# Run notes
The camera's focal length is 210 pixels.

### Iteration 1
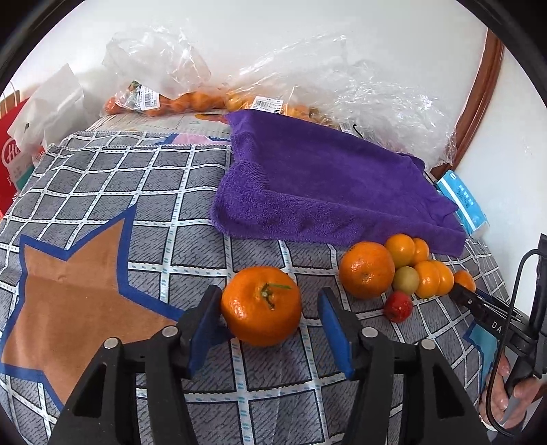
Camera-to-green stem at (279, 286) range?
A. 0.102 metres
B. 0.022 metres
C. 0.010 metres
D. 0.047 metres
A.

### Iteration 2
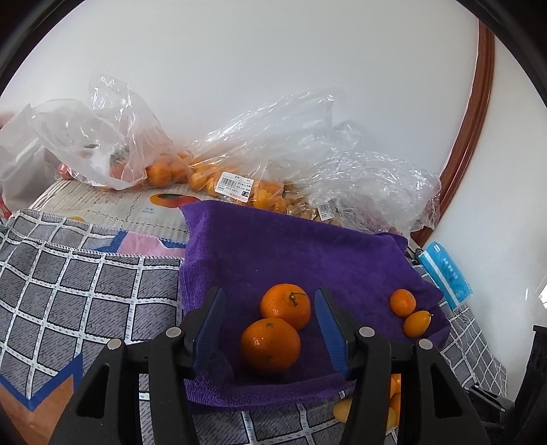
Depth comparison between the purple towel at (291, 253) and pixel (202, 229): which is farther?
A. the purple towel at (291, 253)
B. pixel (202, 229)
A.

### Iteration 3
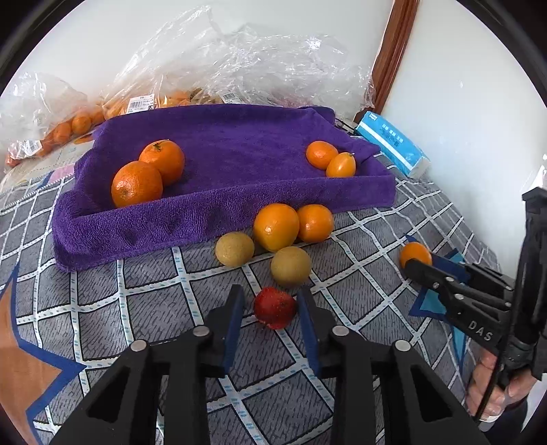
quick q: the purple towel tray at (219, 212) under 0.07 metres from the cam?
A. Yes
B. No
B.
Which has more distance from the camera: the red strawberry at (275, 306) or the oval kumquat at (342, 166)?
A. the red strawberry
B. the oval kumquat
B.
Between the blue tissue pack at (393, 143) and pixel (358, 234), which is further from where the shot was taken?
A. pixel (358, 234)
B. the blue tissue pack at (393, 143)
B.

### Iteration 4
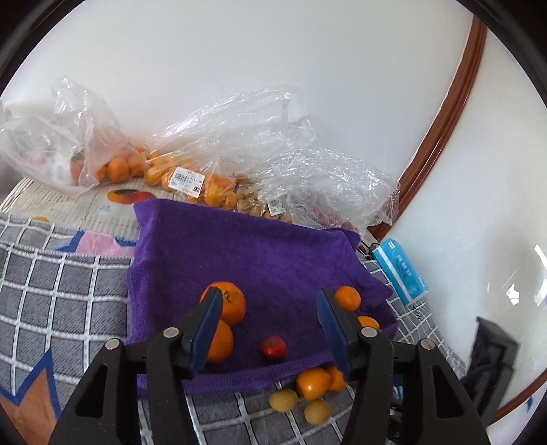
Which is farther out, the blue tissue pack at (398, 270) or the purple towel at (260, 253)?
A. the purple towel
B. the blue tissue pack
B.
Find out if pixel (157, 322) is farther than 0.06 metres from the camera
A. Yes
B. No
A.
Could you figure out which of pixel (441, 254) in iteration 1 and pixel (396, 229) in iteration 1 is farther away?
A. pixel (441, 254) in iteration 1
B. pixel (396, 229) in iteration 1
A.

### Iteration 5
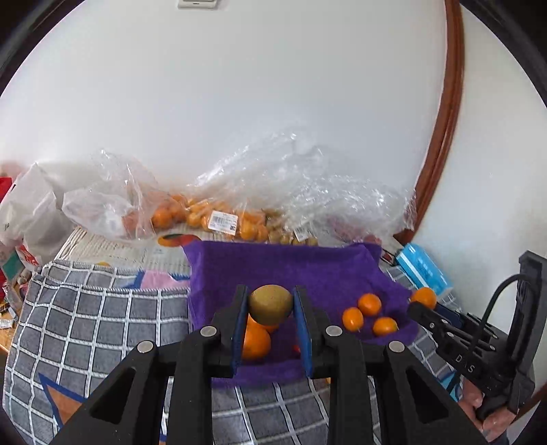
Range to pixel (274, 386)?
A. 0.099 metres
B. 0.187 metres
B.
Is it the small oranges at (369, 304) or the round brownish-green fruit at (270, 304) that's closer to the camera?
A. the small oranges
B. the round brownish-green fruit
B.
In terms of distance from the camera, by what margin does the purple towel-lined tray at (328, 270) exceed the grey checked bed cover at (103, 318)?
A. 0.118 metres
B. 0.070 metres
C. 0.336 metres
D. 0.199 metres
D.

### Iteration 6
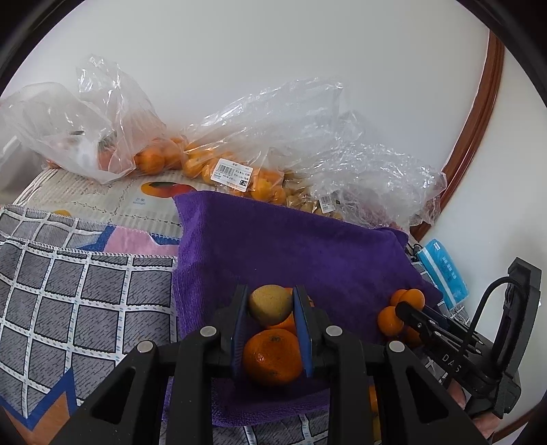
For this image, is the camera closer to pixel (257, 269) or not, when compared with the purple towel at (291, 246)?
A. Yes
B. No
A.
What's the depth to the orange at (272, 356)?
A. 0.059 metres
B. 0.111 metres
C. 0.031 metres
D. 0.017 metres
B.
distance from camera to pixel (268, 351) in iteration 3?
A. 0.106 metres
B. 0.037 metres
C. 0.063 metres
A.
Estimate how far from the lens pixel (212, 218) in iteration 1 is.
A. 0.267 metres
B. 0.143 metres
B.
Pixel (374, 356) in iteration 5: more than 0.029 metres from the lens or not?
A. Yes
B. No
A.
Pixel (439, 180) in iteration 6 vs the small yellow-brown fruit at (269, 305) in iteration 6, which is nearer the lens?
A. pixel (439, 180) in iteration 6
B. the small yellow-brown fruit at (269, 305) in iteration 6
B.
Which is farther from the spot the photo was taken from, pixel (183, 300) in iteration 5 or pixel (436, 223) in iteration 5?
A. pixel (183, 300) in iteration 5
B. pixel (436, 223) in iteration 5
B.
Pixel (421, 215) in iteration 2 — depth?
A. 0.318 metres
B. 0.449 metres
B.
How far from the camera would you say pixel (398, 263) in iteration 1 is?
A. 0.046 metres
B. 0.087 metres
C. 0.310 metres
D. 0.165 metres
D.
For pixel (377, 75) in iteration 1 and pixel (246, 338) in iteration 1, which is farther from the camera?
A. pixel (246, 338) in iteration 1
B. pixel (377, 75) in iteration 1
B.
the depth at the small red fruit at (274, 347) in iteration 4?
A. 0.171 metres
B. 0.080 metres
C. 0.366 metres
A.
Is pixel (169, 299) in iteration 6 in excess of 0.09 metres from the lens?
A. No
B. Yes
B.
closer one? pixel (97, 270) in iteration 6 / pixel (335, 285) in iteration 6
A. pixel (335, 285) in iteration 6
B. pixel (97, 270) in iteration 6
B.
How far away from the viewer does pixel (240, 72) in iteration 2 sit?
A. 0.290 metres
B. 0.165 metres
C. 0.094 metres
A.
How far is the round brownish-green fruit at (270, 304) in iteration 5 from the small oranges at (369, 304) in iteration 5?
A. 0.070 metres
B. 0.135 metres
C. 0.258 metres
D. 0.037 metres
C.
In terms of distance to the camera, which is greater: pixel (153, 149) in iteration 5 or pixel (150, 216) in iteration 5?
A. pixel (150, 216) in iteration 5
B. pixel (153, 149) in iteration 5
B.
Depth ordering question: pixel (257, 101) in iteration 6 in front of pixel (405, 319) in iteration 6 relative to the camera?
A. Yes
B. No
B.
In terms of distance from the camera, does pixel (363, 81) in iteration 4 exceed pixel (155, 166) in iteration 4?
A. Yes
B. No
A.
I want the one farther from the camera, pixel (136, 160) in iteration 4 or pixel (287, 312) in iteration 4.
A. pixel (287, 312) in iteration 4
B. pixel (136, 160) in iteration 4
B.
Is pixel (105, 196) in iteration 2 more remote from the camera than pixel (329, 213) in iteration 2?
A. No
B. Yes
A.
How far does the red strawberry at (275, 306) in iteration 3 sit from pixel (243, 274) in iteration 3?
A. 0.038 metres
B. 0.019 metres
A.
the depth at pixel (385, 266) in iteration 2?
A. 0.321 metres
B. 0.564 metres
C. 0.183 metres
A.
